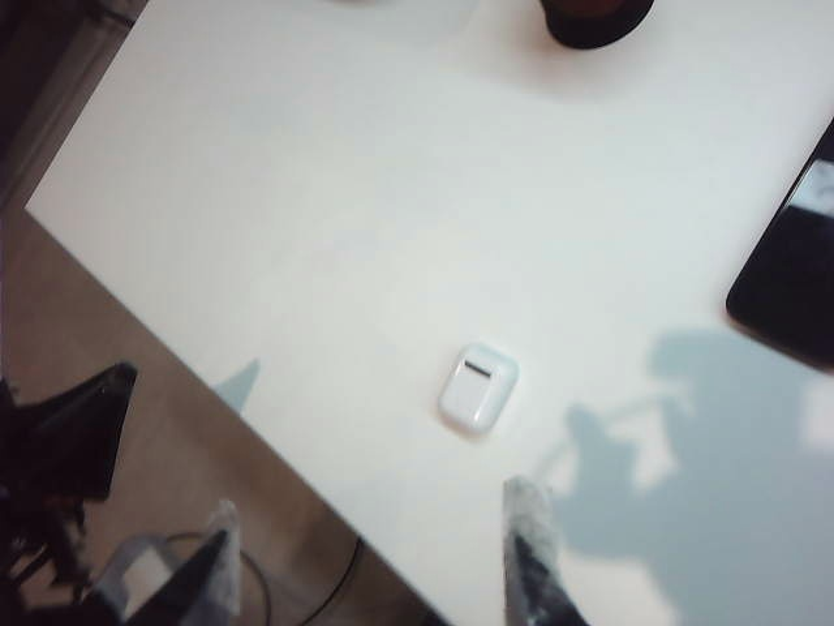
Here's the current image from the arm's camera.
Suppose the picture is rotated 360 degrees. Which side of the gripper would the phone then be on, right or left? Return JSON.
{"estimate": "right"}
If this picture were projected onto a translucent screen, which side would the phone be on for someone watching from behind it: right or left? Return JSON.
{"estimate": "left"}
